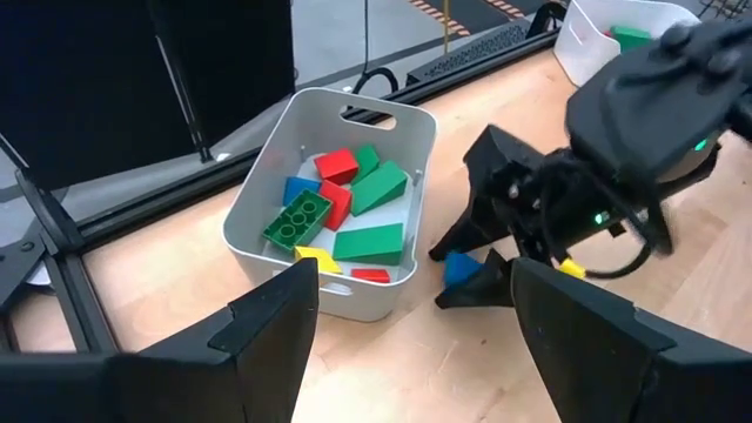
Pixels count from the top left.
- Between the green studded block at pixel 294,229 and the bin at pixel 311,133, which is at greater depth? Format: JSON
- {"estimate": "bin"}
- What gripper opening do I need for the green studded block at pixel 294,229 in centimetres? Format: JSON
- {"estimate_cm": 3.9}
